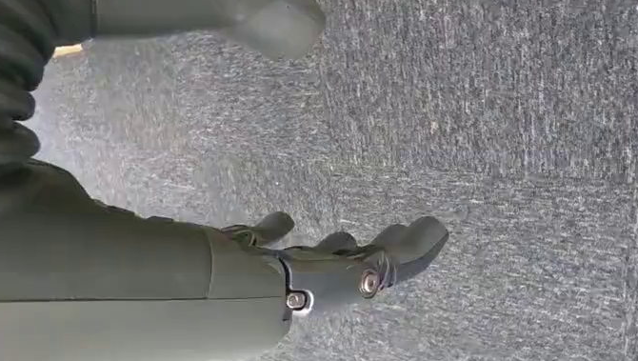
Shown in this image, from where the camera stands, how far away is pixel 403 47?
640 mm

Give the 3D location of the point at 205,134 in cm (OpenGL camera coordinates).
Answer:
(-28.8, 11.6, -105.7)

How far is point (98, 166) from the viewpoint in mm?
1565

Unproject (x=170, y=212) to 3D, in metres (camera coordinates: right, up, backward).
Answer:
(-0.463, -0.102, -1.303)

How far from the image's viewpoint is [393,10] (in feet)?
2.08

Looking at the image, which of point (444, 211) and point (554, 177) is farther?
point (444, 211)

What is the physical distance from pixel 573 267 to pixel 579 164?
0.15 meters

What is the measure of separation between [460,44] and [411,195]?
0.863ft

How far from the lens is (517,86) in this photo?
0.55m

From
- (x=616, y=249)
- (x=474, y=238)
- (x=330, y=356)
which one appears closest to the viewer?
(x=616, y=249)

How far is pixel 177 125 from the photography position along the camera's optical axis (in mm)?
1121

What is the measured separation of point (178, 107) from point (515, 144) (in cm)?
84.0

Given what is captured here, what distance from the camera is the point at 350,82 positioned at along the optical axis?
725 mm

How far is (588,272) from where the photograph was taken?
56.5 centimetres

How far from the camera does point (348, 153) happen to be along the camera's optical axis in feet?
2.56

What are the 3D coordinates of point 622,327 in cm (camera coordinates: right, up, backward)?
(42.7, -20.7, -55.9)

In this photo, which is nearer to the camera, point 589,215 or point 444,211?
point 589,215

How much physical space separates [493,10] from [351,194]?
405 millimetres

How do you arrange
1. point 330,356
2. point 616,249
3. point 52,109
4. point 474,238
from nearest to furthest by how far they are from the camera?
point 616,249
point 474,238
point 330,356
point 52,109

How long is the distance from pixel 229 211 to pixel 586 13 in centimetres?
87.7

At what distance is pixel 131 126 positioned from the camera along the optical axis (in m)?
1.30

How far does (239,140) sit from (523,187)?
24.74 inches
